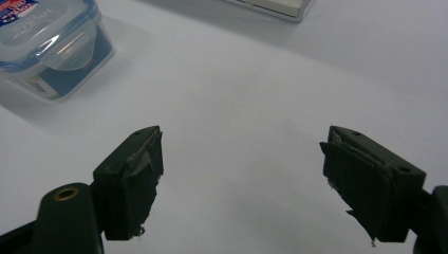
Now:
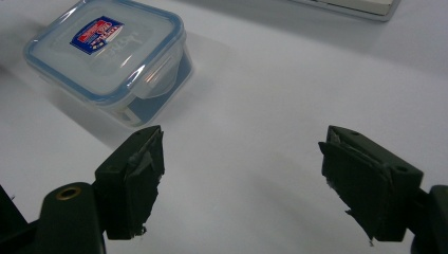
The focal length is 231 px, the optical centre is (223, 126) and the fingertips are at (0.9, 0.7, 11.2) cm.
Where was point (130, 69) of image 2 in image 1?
[41, 41]
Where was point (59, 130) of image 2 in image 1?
out of view
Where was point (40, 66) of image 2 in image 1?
out of view
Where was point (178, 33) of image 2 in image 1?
[90, 12]
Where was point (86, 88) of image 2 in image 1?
out of view
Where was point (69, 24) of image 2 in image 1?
out of view
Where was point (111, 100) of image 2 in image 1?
[18, 67]
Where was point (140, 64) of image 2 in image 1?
[50, 36]
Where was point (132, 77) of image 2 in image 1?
[42, 48]
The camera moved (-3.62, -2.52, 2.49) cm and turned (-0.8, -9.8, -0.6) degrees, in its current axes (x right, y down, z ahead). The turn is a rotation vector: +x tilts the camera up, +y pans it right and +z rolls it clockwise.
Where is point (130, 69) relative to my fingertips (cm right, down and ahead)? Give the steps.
Same point in image 1: (41, 41)
Lens distortion: small
Without the rotation = (41, 41) rotated by (0.8, 9.8, 0.6) degrees = (98, 45)
Shift in x = 98 - 130 = -32 px
Pixels from centre = 98 - 223 = -125 px
Depth = (focal length * move right - pixels from centre * move ahead) / shift = (231 * (-3.62) - (-125) * 2.49) / (-32) = (-836.22 - (-311.25)) / (-32) = -524.97 / (-32) = 16.4 cm
Right of the camera = (x - centre x) * depth / focal length = (130 - 223) * 16.4 / 231 = -6.6 cm
Down from the camera = (y - centre y) * depth / focal length = (69 - 126) * 16.4 / 231 = -4.0 cm
Offset = (right, down, depth) - fingertips = (-6.6, -4.0, 16.4) - (0.9, 0.7, 11.2) = (-7.5, -4.7, 5.2) cm
Would the fingertips close on that exact spot? no
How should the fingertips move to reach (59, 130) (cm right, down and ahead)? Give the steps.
Same point in image 1: out of view, so can't triangulate
Depth ~ 20.8 cm
Right of the camera ~ -15.0 cm
Down from the camera ~ 0.4 cm
Offset = (right, down, depth) - fingertips = (-15.0, 0.4, 20.8) - (0.9, 0.7, 11.2) = (-15.9, -0.3, 9.6) cm
Would the fingertips close on that exact spot? no
